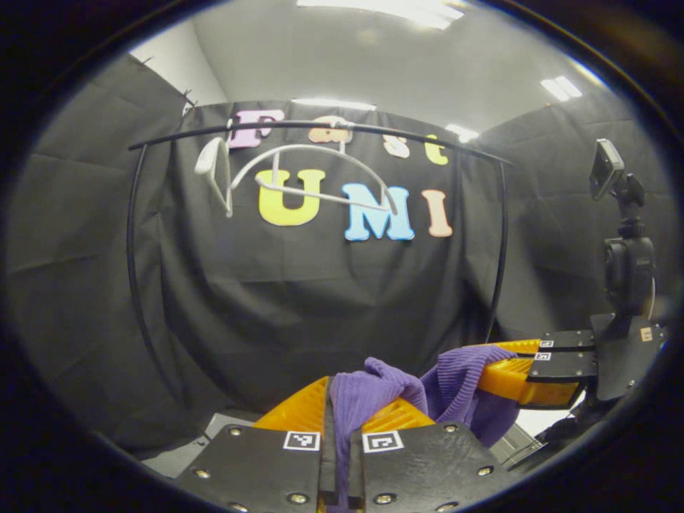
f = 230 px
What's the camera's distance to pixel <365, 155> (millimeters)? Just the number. 1156
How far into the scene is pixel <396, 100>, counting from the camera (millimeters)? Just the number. 2028
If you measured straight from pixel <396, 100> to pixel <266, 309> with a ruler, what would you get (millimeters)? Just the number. 2760
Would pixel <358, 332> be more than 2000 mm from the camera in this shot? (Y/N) N
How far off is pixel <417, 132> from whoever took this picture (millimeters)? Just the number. 1264
